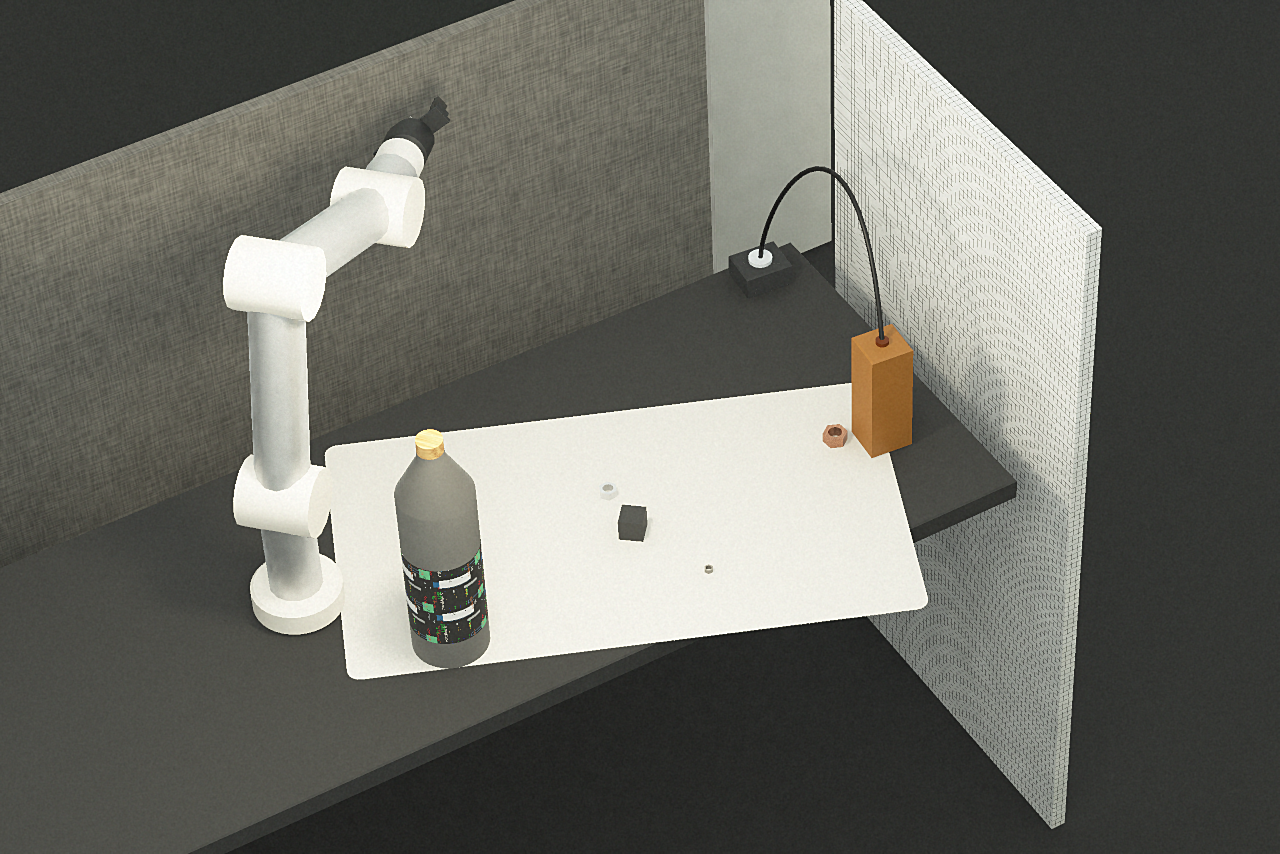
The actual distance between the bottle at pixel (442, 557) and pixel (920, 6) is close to 7.6 ft.
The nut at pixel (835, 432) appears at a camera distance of 14.1 ft.
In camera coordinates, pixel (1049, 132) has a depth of 18.8 ft.
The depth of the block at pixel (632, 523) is 13.7 ft.
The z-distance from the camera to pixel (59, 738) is 13.1 ft.
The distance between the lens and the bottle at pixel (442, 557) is 12.9 ft.
